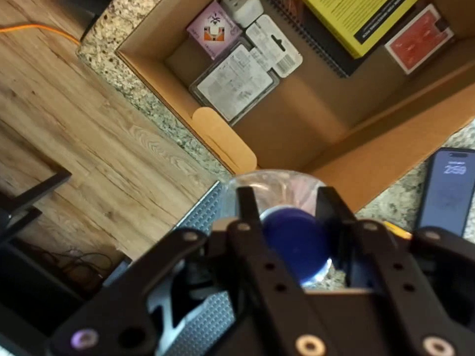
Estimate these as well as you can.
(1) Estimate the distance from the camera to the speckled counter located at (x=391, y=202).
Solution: 56.7 cm
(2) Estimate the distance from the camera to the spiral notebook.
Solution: 60.7 cm
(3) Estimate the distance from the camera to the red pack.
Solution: 58.9 cm
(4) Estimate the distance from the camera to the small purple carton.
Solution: 54.8 cm
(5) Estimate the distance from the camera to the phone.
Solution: 53.9 cm
